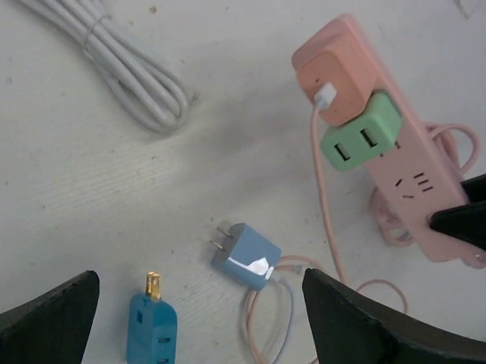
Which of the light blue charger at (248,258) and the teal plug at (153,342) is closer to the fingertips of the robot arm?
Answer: teal plug
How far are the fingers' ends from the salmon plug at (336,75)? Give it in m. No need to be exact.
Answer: 0.13
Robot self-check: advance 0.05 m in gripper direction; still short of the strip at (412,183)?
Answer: Yep.
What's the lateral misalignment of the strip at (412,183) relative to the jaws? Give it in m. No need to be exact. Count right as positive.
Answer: 0.15
